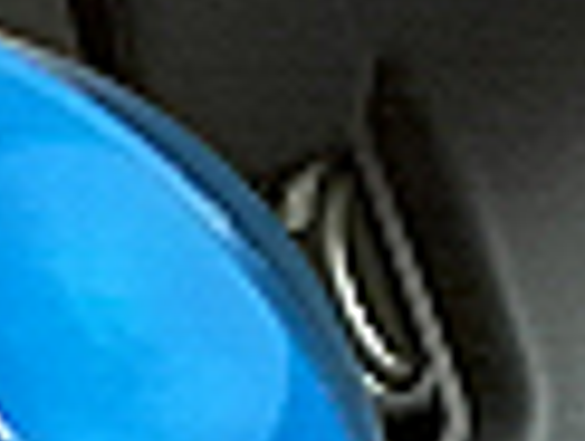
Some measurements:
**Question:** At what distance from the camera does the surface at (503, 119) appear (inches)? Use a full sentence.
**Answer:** The camera sees the surface at (503, 119) at a depth of 17.1 inches.

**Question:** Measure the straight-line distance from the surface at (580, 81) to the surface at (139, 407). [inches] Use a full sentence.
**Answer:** From the surface at (580, 81) to the surface at (139, 407) it is 12.2 inches.

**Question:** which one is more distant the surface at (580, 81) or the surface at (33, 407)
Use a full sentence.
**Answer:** Comparing the surface at (33, 407) and the surface at (580, 81), the more distant object is the surface at (580, 81).

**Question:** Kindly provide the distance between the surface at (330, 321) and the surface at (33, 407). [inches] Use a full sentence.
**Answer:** From the surface at (330, 321) to the surface at (33, 407) it is 4.2 inches.

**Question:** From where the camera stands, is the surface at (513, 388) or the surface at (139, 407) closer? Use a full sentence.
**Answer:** Of the two, the surface at (513, 388) and the surface at (139, 407), the one nearest the camera is the surface at (139, 407).

